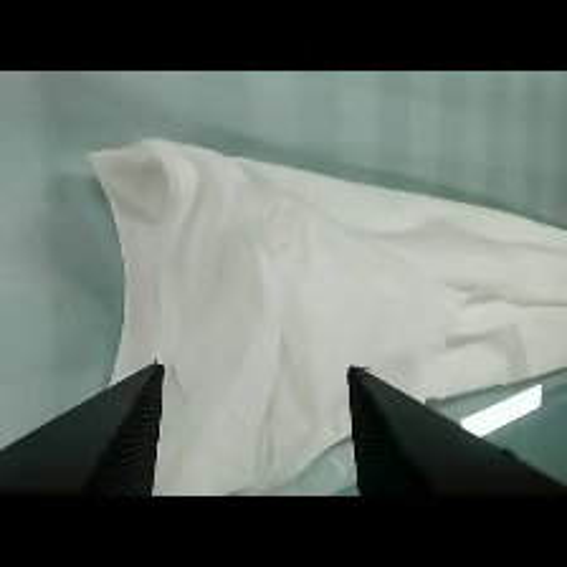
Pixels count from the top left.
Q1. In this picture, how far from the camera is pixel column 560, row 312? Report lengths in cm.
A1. 63.7cm

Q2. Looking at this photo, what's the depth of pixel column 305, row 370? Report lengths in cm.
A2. 37.9cm

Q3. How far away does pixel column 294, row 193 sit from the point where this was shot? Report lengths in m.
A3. 0.357m

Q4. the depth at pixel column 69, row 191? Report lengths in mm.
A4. 267mm

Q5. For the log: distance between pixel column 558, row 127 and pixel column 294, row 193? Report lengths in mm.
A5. 388mm

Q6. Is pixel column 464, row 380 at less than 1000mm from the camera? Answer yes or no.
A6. Yes

